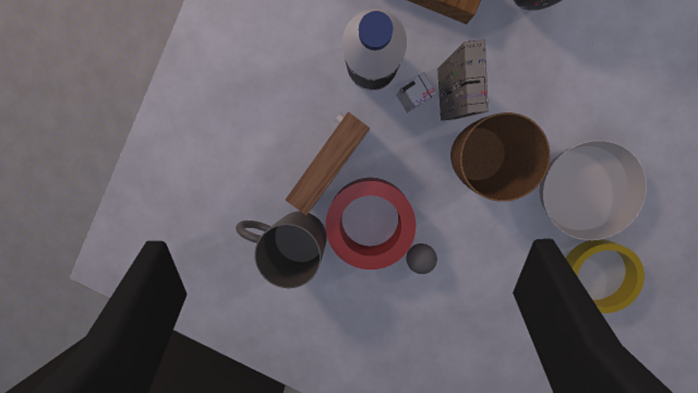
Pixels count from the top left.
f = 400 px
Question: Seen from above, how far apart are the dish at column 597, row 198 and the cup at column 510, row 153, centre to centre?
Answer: 15 cm.

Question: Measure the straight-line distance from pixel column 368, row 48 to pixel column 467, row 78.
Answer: 10 cm.

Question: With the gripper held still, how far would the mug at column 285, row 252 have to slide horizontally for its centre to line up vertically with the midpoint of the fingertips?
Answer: 13 cm.

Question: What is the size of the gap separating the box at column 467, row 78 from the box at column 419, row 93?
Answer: 2 cm.

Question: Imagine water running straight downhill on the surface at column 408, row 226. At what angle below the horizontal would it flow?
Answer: 0°.

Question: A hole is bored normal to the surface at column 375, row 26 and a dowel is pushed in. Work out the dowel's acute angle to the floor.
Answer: 90°.

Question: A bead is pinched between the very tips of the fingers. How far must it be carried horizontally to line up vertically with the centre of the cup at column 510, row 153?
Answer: 15 cm.

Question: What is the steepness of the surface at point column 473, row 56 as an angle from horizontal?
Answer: 0°.

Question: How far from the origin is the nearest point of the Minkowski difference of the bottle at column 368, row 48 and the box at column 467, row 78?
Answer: 5 cm.

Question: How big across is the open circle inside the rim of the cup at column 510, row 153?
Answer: 9 cm.

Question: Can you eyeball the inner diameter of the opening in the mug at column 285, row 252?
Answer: 7 cm.

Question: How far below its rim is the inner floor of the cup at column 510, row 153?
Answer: 10 cm.

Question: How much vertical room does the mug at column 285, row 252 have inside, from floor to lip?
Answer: 9 cm.

